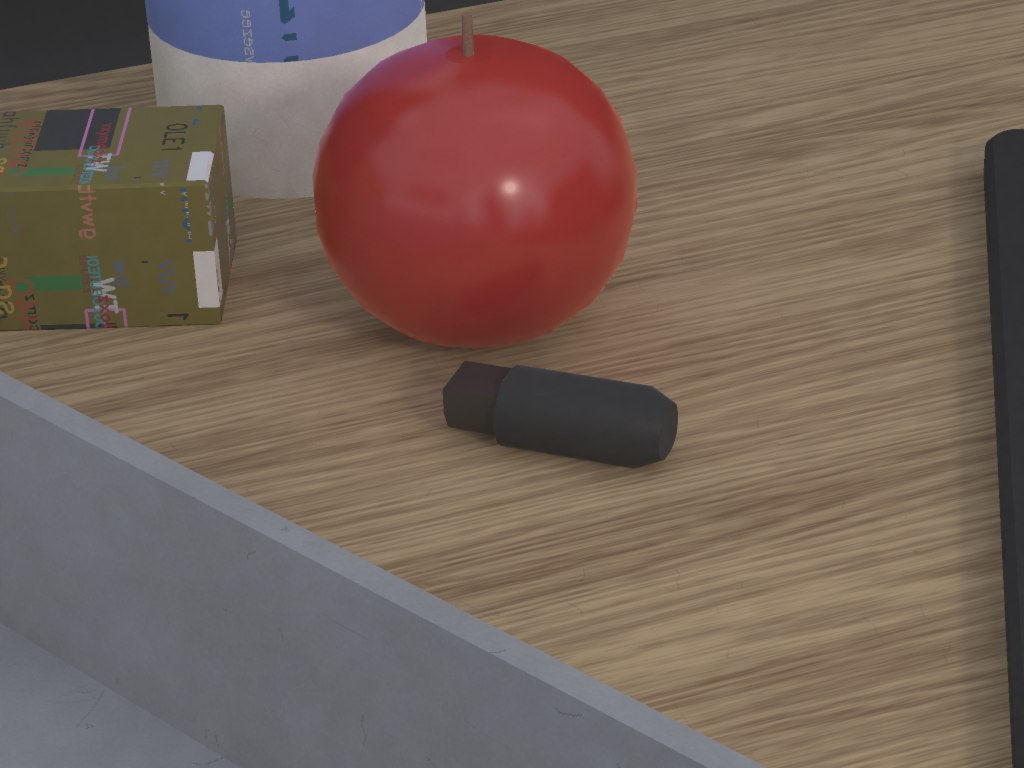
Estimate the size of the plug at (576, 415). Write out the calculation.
Physical size ≈ 5.4 cm
Edges: (443, 394), (676, 432)
Size in the image = sqrt((676 - 443)^2 + (432 - 394)^2) = 236 px
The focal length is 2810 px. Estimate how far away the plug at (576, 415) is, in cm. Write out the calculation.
Distance = focal length * physical size / size in the image = 2810 * 5.4 / 236 = 64.3 cm
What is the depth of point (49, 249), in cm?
68.8
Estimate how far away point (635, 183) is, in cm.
67.3
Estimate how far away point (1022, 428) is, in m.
0.622
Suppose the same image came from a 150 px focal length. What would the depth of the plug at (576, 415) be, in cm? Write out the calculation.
Distance = focal length * physical size / size in the image = 150 * 5.4 / 236 = 3.4 cm
